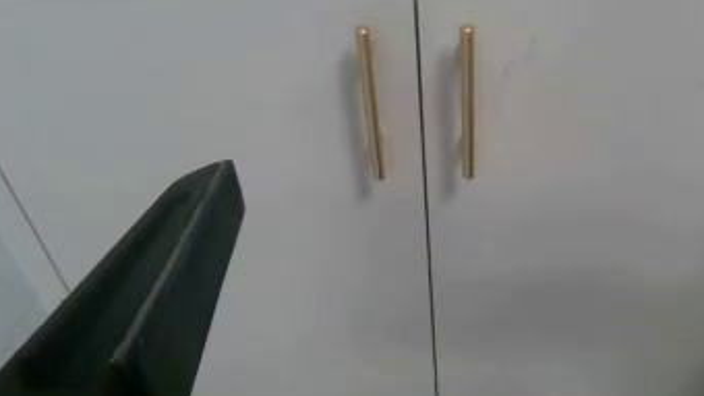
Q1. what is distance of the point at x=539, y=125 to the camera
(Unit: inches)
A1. 22.6

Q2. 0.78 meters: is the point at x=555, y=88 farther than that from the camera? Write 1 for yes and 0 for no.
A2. 0

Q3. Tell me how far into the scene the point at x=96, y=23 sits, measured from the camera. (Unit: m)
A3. 0.556

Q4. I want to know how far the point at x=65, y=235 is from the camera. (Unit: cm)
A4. 71.7

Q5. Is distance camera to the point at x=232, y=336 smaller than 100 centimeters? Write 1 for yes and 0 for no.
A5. 1

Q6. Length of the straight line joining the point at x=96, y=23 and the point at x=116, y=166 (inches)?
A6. 5.7

